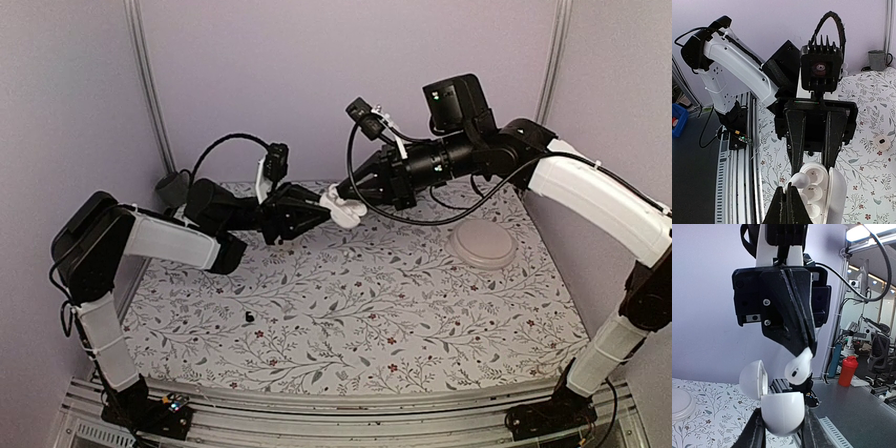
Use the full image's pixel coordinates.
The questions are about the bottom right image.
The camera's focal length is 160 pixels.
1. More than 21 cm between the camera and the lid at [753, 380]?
Nope
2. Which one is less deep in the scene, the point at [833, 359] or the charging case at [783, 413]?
The charging case at [783, 413]
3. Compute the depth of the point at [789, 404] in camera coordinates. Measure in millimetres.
~73 mm
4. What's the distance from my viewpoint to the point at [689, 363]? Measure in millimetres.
~657 mm
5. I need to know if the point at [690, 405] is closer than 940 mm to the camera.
Yep
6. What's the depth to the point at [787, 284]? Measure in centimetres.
~12.2 cm
